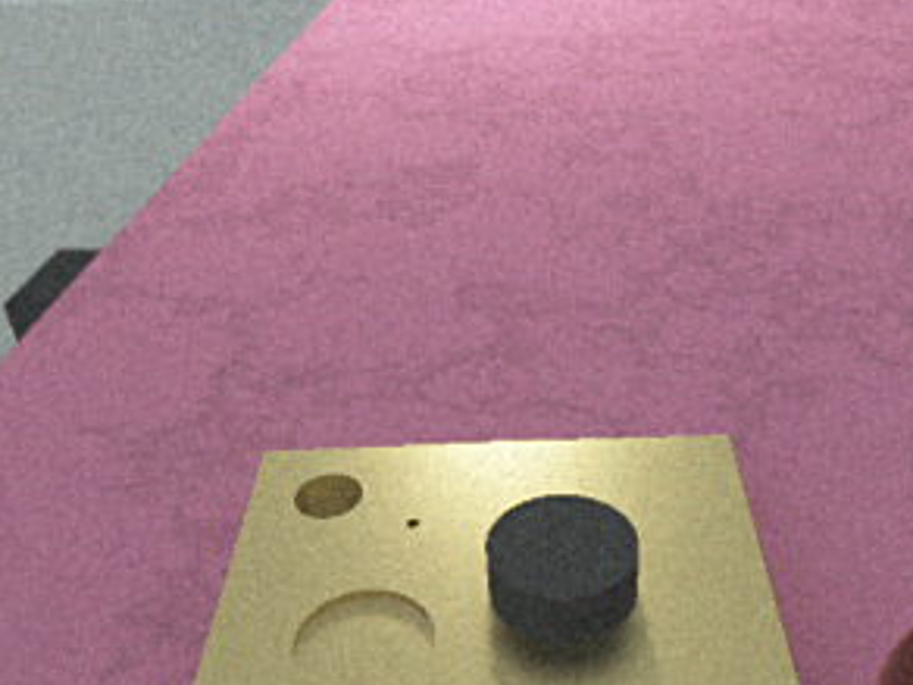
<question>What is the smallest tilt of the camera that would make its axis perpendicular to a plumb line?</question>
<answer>Approximately 31°</answer>
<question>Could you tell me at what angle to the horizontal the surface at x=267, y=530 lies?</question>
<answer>Approximately 0°</answer>
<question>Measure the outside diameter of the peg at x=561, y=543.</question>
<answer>Approximately 41 mm</answer>
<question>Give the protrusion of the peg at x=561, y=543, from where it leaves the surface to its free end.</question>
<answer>Approximately 17 mm</answer>
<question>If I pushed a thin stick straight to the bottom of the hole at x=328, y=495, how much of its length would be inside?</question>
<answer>Approximately 10 mm</answer>
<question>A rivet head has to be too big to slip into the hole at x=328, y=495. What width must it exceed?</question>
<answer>Approximately 22 mm</answer>
